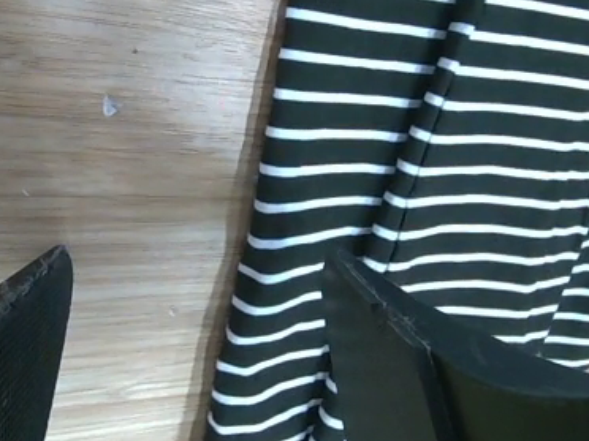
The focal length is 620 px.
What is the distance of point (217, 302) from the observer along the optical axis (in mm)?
176

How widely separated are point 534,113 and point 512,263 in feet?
0.17

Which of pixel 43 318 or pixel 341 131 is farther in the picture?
pixel 341 131

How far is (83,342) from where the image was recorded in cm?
15.9

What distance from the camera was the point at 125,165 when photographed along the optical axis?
0.15 metres

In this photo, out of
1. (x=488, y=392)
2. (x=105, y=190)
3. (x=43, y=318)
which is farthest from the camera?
(x=105, y=190)

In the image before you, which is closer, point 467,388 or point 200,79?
point 467,388

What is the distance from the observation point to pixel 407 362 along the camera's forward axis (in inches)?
3.66

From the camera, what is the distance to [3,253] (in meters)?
0.14

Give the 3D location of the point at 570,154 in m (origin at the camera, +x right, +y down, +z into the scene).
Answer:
(0.085, -0.021, 0.203)

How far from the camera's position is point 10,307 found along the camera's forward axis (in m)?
0.10

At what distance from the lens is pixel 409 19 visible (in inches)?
6.39

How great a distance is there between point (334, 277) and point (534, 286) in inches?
4.36

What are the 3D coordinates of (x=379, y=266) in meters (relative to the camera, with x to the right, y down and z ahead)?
(0.024, 0.013, 0.184)

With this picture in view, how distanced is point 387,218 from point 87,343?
0.291 ft

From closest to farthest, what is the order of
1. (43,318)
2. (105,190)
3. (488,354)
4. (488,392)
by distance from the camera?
(488,392)
(488,354)
(43,318)
(105,190)

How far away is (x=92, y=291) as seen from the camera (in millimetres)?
154

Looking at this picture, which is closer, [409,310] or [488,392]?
[488,392]

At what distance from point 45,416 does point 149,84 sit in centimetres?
7.6

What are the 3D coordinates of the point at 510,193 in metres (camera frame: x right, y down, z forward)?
(0.065, -0.008, 0.198)

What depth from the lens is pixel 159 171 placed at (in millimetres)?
151

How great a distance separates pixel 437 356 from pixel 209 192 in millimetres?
87
